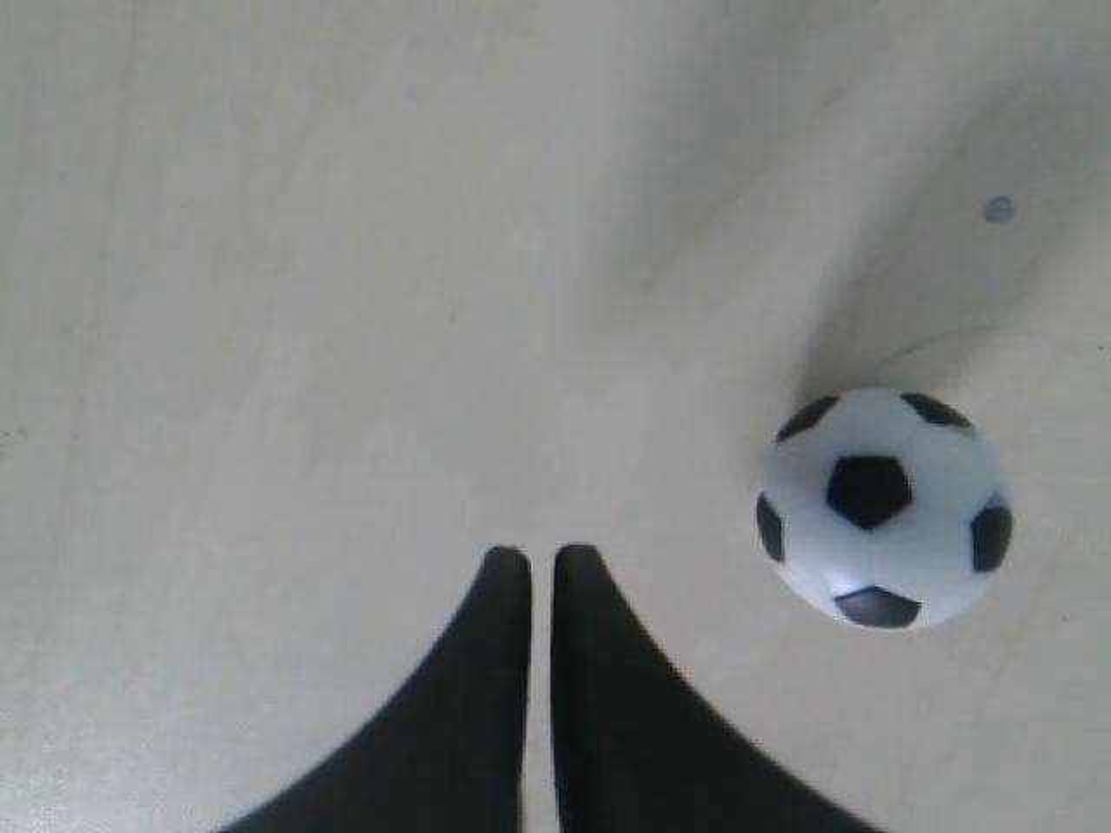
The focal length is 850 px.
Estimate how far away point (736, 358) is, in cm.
13.6
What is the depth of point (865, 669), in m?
0.17
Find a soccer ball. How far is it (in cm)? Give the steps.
Pixel: (886, 521)
Endpoints: (857, 623), (915, 393)
Size in pixels = sqrt((915 - 857)^2 + (623 - 393)^2) = 237 px
Actual size ≈ 3.3 cm
Depth = focal length * actual size / size in pixels = 850 * 3.3 / 237 = 11.8 cm
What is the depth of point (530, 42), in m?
0.11
